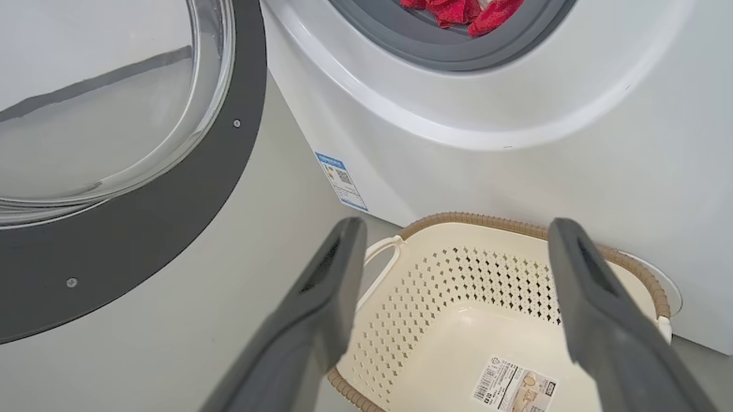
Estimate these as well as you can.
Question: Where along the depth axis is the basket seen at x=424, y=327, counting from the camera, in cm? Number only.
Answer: 56.9

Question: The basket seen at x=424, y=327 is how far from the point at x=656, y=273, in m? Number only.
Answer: 0.273

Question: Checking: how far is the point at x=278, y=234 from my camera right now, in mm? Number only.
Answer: 820

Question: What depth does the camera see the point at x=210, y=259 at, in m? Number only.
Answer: 0.834

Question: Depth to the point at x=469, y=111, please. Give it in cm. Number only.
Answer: 44.3

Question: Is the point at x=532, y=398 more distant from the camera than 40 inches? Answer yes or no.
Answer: No

